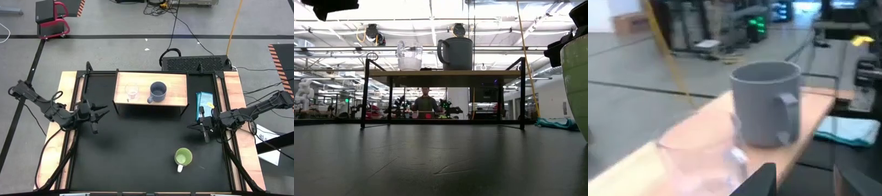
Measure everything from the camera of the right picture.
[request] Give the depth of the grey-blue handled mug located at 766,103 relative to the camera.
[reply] 33.7 centimeters.
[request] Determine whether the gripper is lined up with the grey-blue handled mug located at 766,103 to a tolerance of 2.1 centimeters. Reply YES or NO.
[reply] NO.
